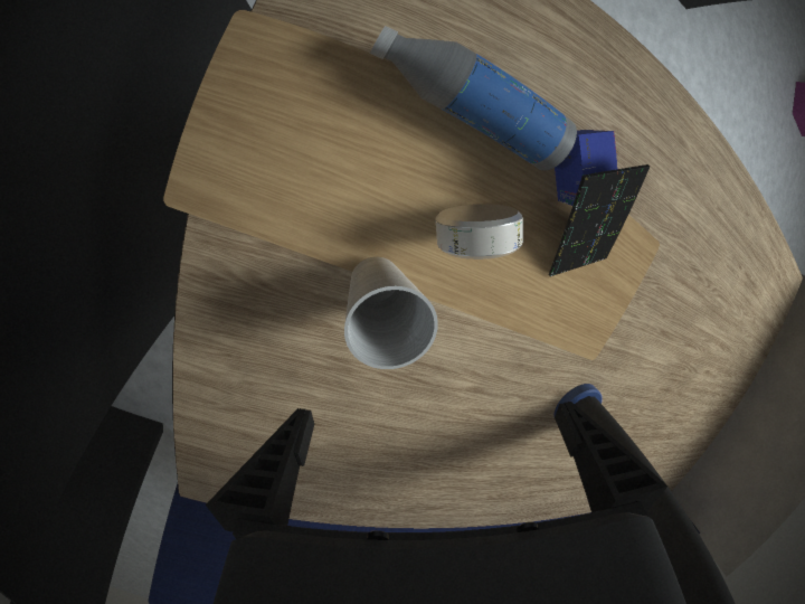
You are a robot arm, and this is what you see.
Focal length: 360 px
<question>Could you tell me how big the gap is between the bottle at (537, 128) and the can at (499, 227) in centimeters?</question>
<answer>5</answer>
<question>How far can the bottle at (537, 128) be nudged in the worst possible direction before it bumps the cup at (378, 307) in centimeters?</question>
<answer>16</answer>
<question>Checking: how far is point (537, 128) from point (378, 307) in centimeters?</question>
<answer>24</answer>
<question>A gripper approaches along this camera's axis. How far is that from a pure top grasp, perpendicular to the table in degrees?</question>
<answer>27</answer>
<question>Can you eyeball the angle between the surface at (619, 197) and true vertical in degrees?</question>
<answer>59</answer>
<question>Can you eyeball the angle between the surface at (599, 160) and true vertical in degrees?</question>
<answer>90</answer>
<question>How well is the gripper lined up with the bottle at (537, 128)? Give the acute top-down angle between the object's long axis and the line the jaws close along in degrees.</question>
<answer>27</answer>
